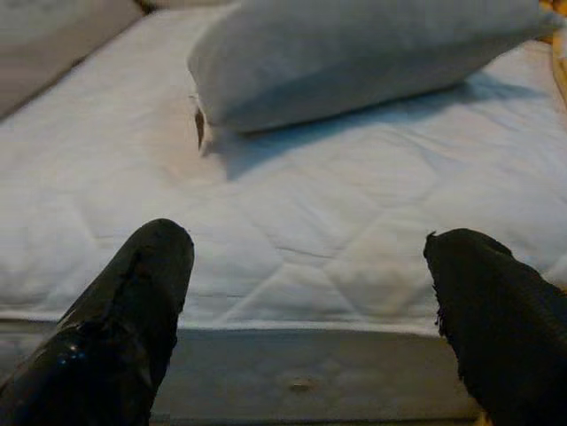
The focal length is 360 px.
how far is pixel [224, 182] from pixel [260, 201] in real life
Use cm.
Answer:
5 cm
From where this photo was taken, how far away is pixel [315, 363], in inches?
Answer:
14 in
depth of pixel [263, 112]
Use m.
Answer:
0.37 m
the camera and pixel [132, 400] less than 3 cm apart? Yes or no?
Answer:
no
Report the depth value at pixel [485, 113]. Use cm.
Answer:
42 cm
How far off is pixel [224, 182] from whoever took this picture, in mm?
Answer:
390 mm
